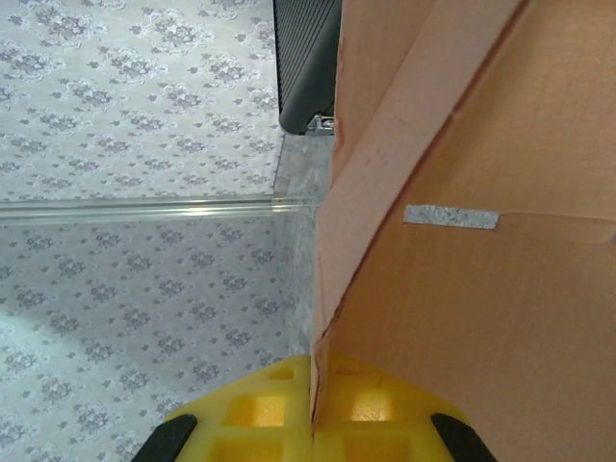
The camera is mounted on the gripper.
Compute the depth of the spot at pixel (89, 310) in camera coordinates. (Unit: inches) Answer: About 28.9 inches
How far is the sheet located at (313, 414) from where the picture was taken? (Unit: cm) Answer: About 6.3 centimeters
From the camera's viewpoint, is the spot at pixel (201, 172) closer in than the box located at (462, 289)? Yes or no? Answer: No
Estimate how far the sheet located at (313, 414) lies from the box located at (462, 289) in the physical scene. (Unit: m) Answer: About 0.078 meters
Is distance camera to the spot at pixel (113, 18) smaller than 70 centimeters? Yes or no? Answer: Yes
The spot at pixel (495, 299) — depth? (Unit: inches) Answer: About 5.0 inches
